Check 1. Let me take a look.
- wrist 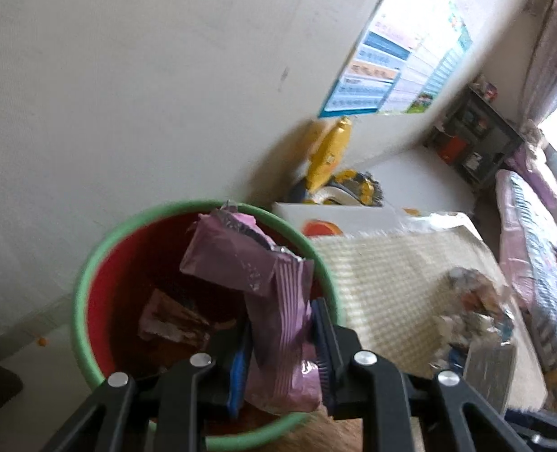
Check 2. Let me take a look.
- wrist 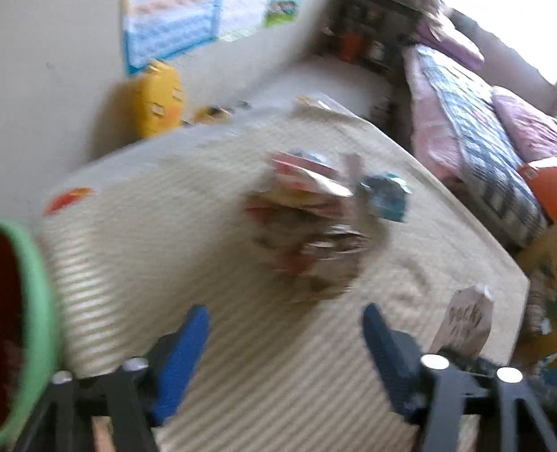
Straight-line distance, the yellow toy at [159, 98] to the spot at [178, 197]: 46.7 cm.
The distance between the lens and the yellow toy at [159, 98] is 60.1 cm.
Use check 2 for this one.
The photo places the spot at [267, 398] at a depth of 18.7 cm.
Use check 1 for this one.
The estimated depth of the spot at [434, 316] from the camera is 34.5 cm.
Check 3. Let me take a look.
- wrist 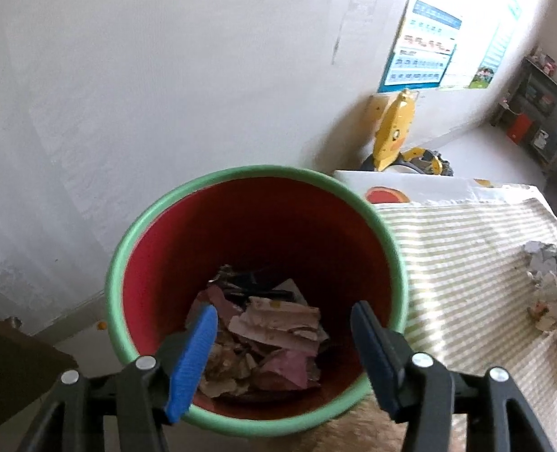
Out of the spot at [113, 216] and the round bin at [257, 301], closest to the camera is the round bin at [257, 301].
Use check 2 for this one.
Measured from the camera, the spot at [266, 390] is 19.2 cm away.
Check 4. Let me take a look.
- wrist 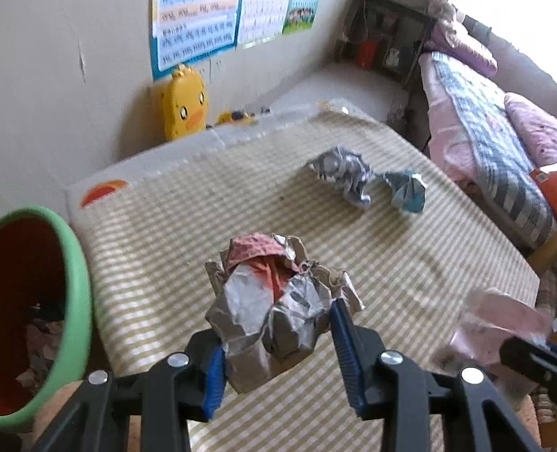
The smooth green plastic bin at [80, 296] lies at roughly 18.6 cm from the camera.
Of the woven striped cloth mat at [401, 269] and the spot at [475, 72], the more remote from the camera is the spot at [475, 72].
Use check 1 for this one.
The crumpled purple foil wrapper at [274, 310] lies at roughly 9.5 cm from the camera.
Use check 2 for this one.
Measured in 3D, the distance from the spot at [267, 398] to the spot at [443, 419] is 17.4 cm.
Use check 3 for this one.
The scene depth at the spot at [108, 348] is 55.4 cm.
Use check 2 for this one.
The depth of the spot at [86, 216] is 24.6 cm.
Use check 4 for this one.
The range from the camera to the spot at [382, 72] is 207.8 cm.
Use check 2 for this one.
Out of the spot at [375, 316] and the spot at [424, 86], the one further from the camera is the spot at [424, 86].
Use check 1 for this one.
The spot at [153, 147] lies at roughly 41.7 cm from the camera.
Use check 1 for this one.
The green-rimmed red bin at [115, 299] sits 25.3 cm from the camera.
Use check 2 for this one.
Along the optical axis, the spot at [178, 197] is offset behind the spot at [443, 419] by 24.1 cm.
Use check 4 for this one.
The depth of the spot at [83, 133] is 47.2 cm.
